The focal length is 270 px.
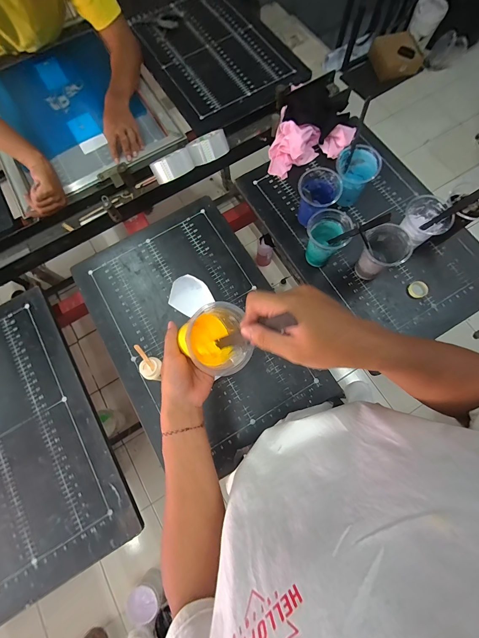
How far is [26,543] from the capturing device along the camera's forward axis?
53.0cm

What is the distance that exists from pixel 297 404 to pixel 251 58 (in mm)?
1017

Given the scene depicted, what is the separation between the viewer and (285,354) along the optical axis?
0.267 m

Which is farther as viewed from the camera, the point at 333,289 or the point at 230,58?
the point at 230,58

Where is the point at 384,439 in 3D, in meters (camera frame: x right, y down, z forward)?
(0.161, 0.134, 0.306)

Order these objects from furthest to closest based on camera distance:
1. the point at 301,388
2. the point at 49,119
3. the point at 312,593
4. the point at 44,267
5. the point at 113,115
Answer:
the point at 44,267 > the point at 49,119 > the point at 113,115 > the point at 301,388 > the point at 312,593

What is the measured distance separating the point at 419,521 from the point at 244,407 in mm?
393

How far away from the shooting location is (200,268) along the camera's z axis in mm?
663

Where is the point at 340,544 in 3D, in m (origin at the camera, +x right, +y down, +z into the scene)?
(0.081, 0.180, 0.218)

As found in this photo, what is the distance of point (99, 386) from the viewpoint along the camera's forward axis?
1380 millimetres

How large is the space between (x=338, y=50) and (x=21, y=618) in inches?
138.53

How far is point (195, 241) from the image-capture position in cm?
68.5

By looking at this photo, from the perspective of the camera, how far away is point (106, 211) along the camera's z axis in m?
0.657

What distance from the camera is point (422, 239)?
55.4 centimetres

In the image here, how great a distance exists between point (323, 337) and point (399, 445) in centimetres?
14.6

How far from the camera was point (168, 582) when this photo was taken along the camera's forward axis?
317 millimetres

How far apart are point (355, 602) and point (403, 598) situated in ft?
0.097

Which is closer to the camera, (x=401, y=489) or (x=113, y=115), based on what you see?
(x=401, y=489)

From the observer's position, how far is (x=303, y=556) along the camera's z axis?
0.224m

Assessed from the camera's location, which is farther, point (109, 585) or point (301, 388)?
point (109, 585)

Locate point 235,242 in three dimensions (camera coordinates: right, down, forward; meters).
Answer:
(-0.011, -0.188, 0.678)

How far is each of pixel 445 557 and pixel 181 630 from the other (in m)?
0.264

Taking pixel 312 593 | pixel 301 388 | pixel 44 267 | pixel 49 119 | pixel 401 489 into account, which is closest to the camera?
pixel 312 593
